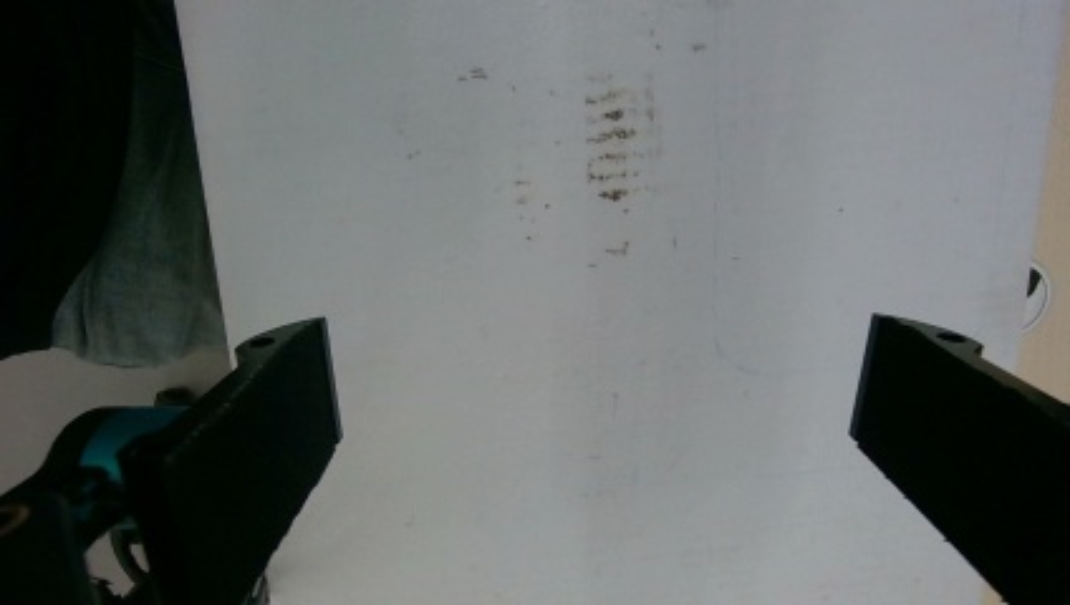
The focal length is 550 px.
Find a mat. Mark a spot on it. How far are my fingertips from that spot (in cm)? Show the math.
Where the fingertips would meet: at (577, 333), depth ≈ 11.2 cm
Mat: at (705, 379), depth ≈ 35.2 cm
Ahead = object depth - fingertip depth = 35.2 - 11.2 = 24.0 cm
Right of the fingertips ≈ 10.1 cm
Down from the fingertips ≈ 4.3 cm
Total distance = sqrt(ahead^2 + right^2 + down^2) = sqrt(24.0^2 + 10.1^2 + 4.3^2) = 26.4 cm
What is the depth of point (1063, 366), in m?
0.387
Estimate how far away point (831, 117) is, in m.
0.322
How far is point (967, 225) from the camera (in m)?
0.340
